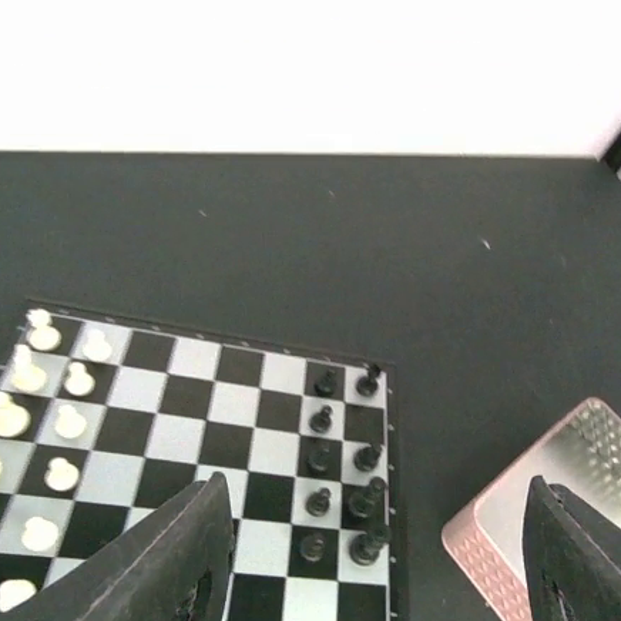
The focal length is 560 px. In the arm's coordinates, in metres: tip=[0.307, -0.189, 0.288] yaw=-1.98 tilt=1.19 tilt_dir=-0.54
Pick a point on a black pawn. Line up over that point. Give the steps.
Black pawn: at (366, 547)
Spot straight below the gripper: below the image
Gap right in the image ≈ 0.073 m
Gap up in the image ≈ 0.083 m
Image right, in the arm's axes = (cos(yaw), sin(yaw)) = (cos(-1.98), sin(-1.98)) = (-0.398, -0.917)
Image up, in the arm's axes = (-sin(yaw), cos(yaw)) = (0.917, -0.398)
Move = gap right · image right + gap up · image up = 0.073 · (-0.398, -0.917) + 0.083 · (0.917, -0.398) = (0.047, -0.100) m
Target = tip + move = (0.307, -0.189) + (0.047, -0.100) = (0.354, -0.289) m
Distance to move = √(0.047² + (-0.100)²) = 0.110 m
Lined up before moving (within 0.02 m)? 0.110 ≥ 0.02, so no
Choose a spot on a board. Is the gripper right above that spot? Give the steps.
Board: at (185, 405)
Spot straight below the gripper: below the image
Gap right in the image ≈ -0.054 m
Gap up in the image ≈ 0.164 m
Image right, in the arm's axes = (cos(yaw), sin(yaw)) = (cos(-1.98), sin(-1.98)) = (-0.398, -0.917)
Image up, in the arm's axes = (-sin(yaw), cos(yaw)) = (0.917, -0.398)
Move = gap right · image right + gap up · image up = -0.054 · (-0.398, -0.917) + 0.164 · (0.917, -0.398) = (0.172, -0.016) m
Target = tip + move = (0.307, -0.189) + (0.172, -0.016) = (0.479, -0.205) m
Distance to move = √(0.172² + (-0.016)²) = 0.173 m
Lined up (within 0.02 m)? 0.173 ≥ 0.02, so no
